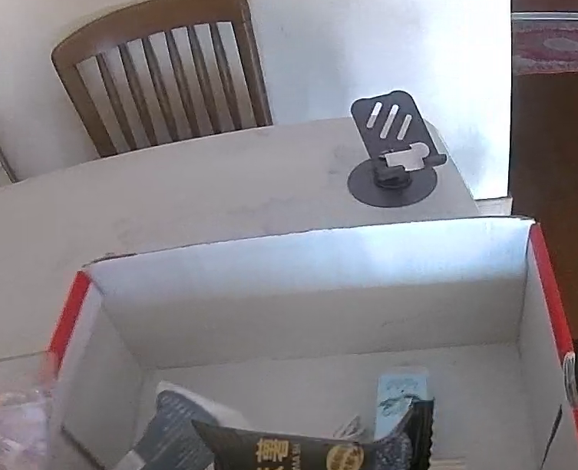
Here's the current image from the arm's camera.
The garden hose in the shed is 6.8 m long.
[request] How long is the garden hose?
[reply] 6.8 m
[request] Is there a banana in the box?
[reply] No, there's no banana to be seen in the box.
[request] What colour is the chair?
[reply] Brown
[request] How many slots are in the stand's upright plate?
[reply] Three slots
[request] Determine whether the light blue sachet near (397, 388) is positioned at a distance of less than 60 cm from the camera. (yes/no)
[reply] Yes.
